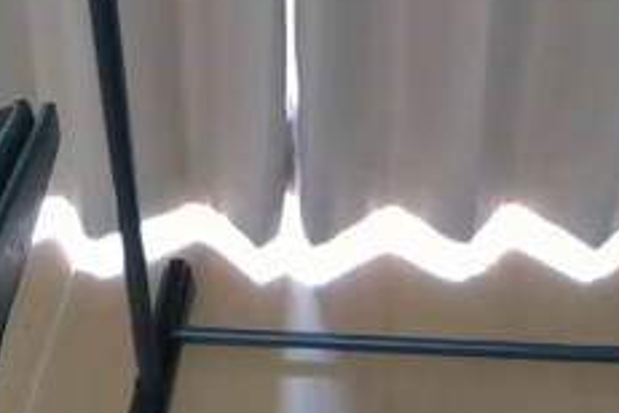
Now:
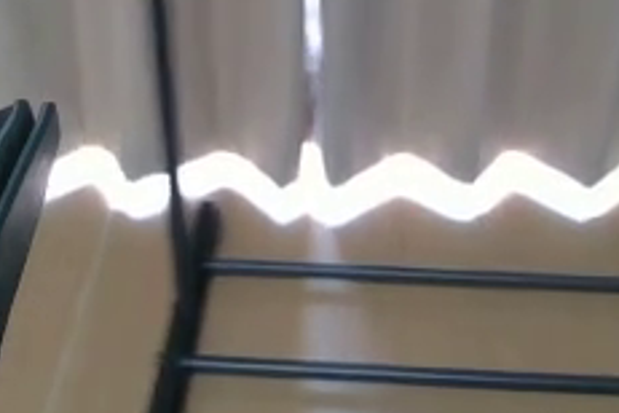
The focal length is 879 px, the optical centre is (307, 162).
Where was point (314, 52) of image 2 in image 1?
[293, 90]
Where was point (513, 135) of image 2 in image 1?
[513, 186]
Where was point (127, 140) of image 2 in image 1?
[87, 192]
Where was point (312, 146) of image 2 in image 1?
[292, 197]
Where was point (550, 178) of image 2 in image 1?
[553, 235]
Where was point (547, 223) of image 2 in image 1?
[549, 285]
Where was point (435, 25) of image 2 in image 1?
[427, 70]
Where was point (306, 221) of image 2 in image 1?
[286, 282]
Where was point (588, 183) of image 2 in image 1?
[594, 243]
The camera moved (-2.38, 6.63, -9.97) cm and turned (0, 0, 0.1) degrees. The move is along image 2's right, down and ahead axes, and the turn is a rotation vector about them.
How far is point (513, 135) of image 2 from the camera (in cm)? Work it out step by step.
Same point in image 1: (513, 186)
Lens distortion: small
Without the rotation = (513, 186) rotated by (0, 0, -0.1) degrees = (513, 186)
Shift in y = 186 − 135 = 51 px
Pixels from centre = 186 − 162 = 24 px
Depth = (focal length × move down − pixels from centre × move ahead) / shift = (879 × 6.63 − 24 × (-9.97)) / 51 = (5827.77 − (-239.28)) / 51 = 6067.05 / 51 = 119.0 cm
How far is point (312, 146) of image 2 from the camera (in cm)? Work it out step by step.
Same point in image 1: (292, 197)
Lens distortion: small
Without the rotation = (292, 197) rotated by (0, 0, -0.1) degrees = (292, 197)
Shift in y = 197 − 146 = 51 px
Pixels from centre = 197 − 162 = 35 px
Depth = (focal length × move down − pixels from centre × move ahead) / shift = (879 × 6.63 − 35 × (-9.97)) / 51 = (5827.77 − (-348.95)) / 51 = 6176.72 / 51 = 121.1 cm
